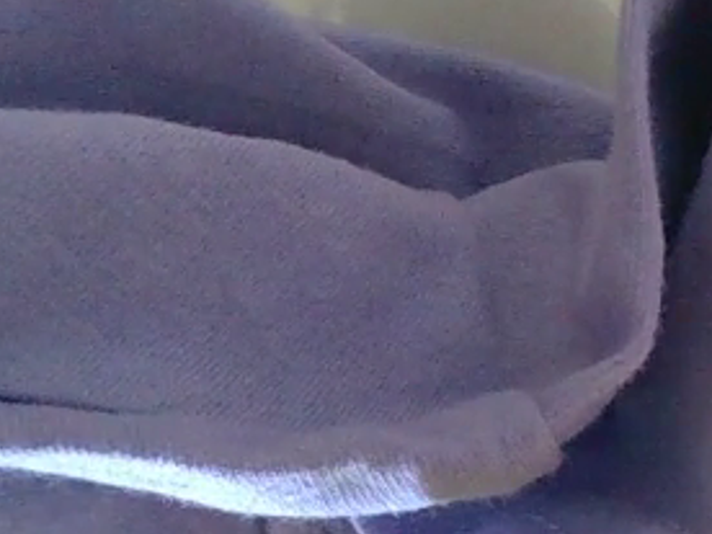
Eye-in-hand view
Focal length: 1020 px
[request] Where along the depth axis is the spot at pixel (426, 78), counting from the camera?
[reply] Around 12.7 cm
[request] quick check: the spot at pixel (184, 16) or the spot at pixel (641, 39) closer to cam?
[reply] The spot at pixel (641, 39)
[request] Could you tell me how far apart the spot at pixel (318, 470) and the spot at pixel (641, 39) really are?
[reply] Around 4.9 cm
[request] how far between the spot at pixel (184, 16) and the spot at pixel (406, 184)
[reply] Around 3.2 cm
[request] Is the spot at pixel (406, 184) nearer than 8.4 cm to the camera or not? Return a boolean.
[reply] False
